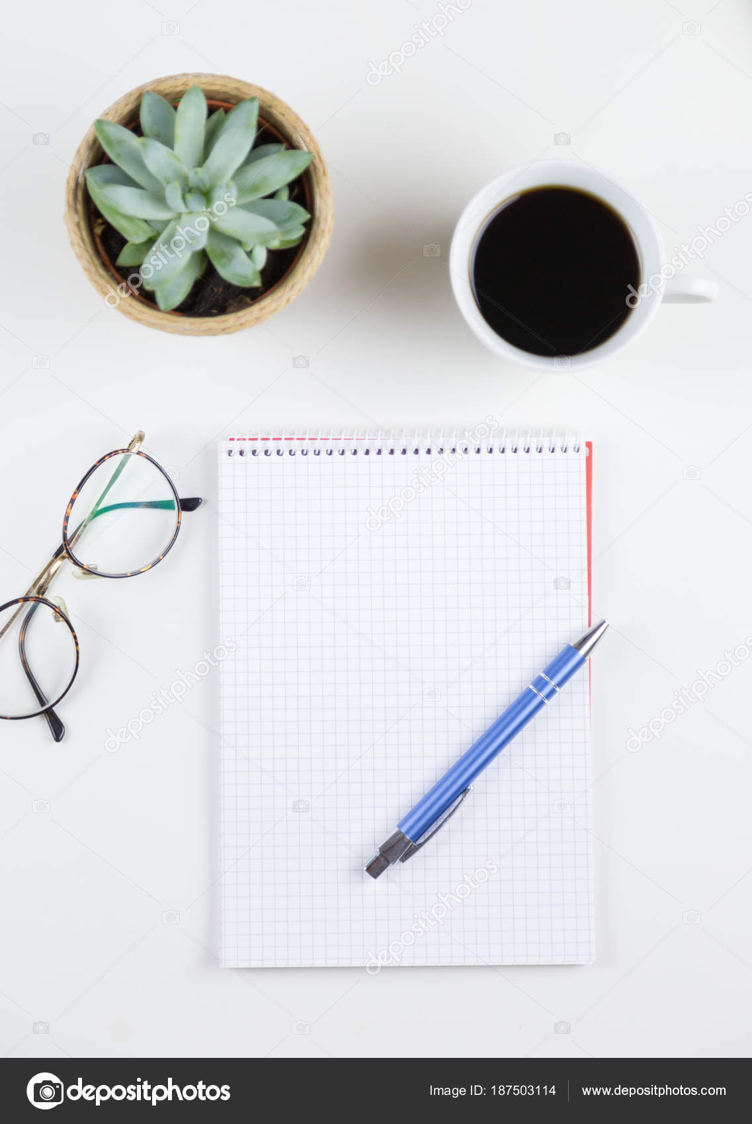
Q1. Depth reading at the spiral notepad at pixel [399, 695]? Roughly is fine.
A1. 48cm.

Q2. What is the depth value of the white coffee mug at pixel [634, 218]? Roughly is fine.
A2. 43cm.

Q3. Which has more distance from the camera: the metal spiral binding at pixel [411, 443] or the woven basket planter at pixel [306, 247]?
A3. The metal spiral binding.

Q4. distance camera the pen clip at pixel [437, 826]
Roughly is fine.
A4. 47cm.

